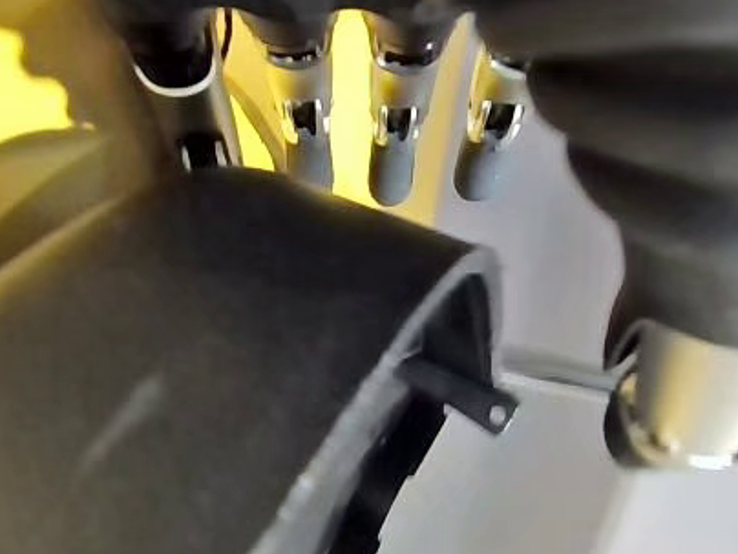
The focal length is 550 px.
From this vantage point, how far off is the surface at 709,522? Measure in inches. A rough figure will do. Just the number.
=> 26
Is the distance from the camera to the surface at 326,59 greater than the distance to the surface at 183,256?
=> yes
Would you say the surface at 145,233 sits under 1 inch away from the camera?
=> no
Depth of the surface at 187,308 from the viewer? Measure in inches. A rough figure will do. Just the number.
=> 3
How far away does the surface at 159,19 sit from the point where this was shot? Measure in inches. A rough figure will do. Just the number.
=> 3
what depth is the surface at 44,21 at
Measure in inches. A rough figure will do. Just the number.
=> 4
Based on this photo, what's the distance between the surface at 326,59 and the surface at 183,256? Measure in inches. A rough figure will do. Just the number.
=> 3
